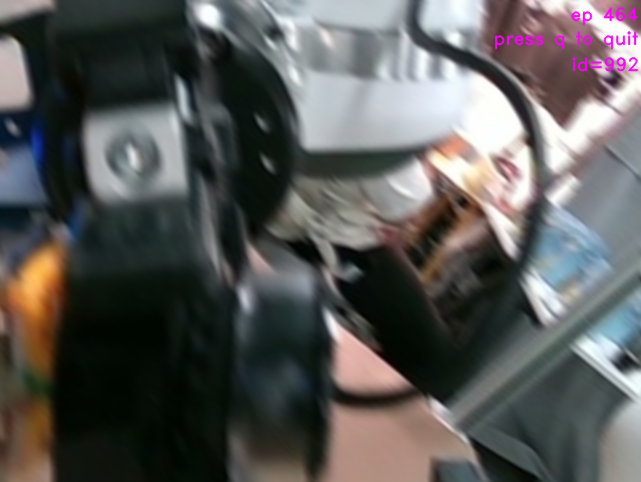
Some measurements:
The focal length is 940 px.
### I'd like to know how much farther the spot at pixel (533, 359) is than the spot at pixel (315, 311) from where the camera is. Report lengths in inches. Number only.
51.4

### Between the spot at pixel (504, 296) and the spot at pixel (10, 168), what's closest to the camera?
spot at pixel (10, 168)

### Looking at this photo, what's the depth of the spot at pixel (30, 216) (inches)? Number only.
10.7

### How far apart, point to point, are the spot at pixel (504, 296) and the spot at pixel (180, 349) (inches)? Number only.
11.8

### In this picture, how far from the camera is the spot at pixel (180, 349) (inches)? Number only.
8.5

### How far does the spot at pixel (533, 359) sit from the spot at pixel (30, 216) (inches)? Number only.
53.3

